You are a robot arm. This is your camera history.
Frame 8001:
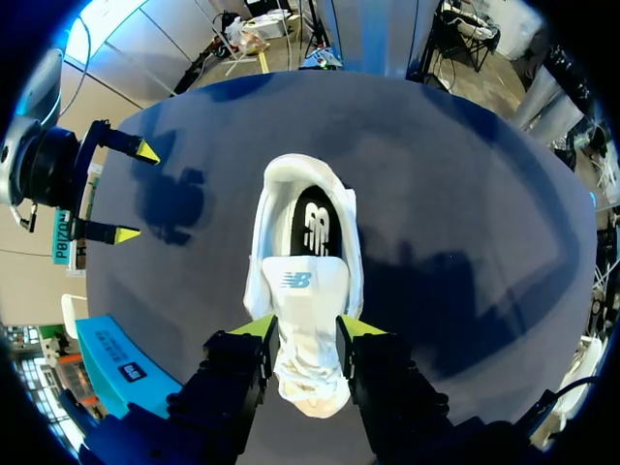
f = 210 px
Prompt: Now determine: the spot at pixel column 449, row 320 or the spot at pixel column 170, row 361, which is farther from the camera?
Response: the spot at pixel column 170, row 361

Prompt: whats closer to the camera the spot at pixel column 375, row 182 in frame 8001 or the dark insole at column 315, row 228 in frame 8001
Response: the dark insole at column 315, row 228 in frame 8001

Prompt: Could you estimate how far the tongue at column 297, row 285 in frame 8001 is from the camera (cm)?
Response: roughly 16 centimetres

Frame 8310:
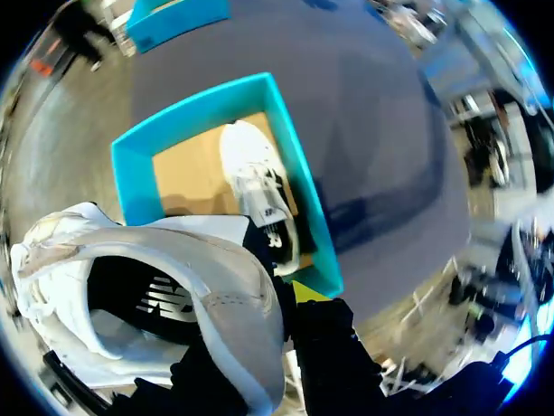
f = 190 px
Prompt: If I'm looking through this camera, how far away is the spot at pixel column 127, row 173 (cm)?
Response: roughly 26 centimetres

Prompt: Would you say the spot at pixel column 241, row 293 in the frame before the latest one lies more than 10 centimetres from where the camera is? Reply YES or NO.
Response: YES

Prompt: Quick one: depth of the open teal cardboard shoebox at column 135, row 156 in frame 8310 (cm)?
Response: roughly 29 centimetres

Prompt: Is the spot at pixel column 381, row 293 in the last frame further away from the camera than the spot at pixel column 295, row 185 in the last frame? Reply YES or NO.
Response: YES

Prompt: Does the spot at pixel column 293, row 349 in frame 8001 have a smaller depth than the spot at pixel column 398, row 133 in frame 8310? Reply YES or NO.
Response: YES

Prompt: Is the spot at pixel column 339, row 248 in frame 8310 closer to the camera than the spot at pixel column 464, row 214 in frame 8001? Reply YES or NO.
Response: NO

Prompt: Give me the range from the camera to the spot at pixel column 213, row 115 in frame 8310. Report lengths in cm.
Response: roughly 32 centimetres

